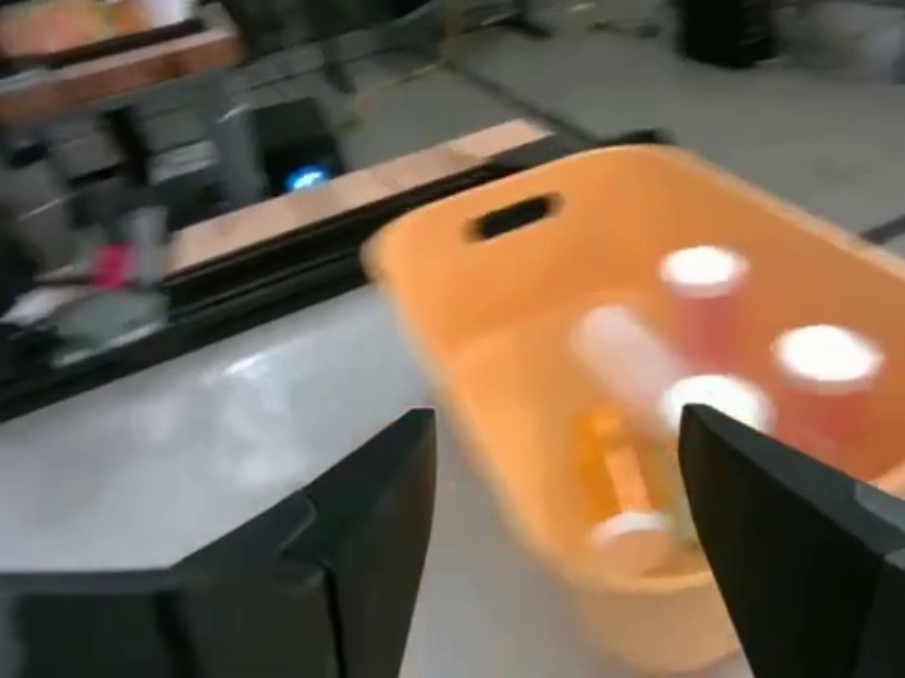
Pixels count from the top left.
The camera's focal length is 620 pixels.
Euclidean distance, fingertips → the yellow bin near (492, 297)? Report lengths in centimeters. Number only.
20.0

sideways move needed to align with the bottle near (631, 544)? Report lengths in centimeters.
right 2.9

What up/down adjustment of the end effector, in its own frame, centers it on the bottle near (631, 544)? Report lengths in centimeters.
down 8.2

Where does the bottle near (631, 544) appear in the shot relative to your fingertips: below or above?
below

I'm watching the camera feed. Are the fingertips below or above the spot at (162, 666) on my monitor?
above

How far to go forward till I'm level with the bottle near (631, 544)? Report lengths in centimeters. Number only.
7.2

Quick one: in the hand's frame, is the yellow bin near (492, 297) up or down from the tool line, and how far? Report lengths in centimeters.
down 3.4

